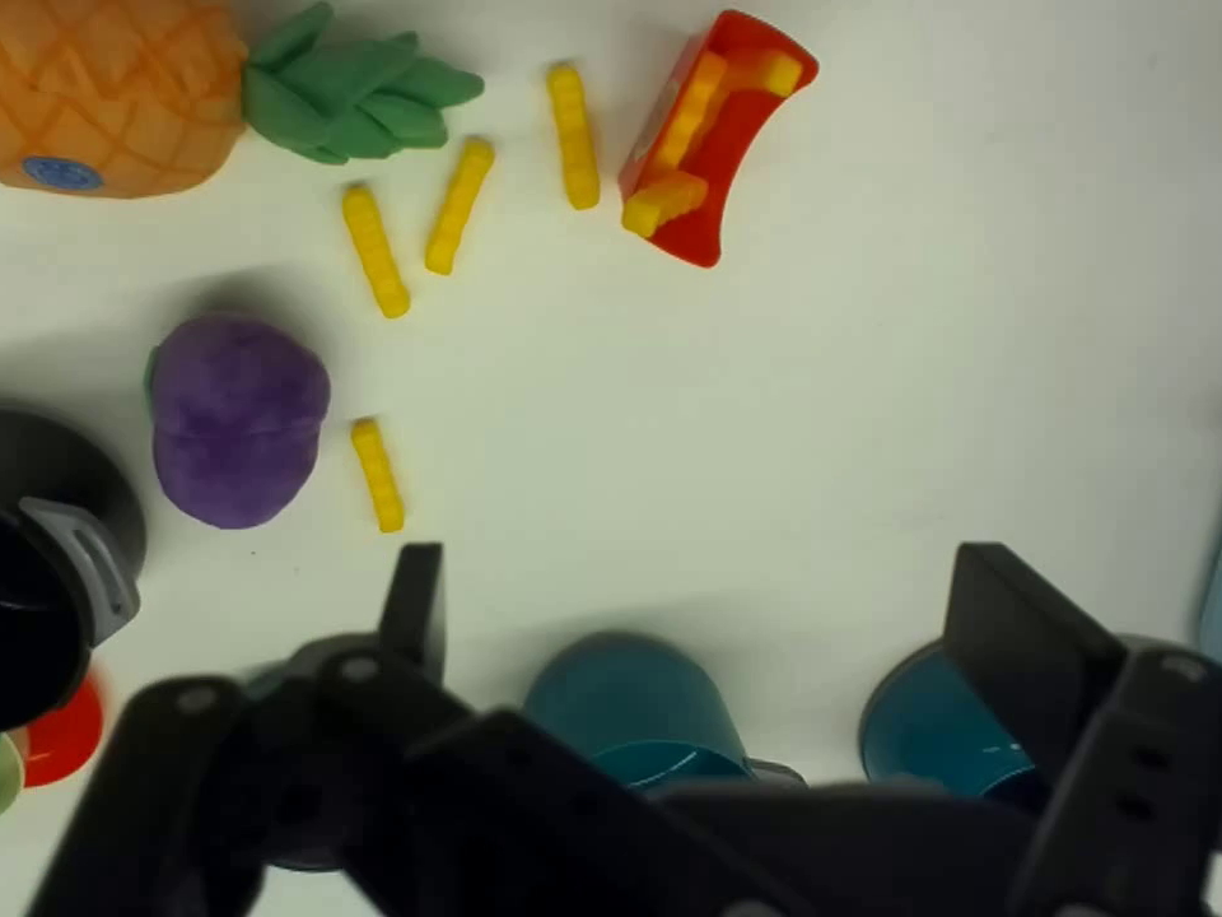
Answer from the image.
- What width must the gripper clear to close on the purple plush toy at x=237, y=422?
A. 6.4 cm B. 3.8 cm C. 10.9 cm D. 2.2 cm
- A. 6.4 cm
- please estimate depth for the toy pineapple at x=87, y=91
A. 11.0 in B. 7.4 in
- A. 11.0 in
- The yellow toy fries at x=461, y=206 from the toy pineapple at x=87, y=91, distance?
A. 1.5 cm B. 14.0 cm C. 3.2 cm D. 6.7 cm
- B. 14.0 cm
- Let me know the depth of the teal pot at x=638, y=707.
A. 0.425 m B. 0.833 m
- A. 0.425 m
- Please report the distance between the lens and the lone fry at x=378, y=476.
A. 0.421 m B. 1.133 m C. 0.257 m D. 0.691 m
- A. 0.421 m
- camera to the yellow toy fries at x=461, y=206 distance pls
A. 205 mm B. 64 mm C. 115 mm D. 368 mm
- D. 368 mm
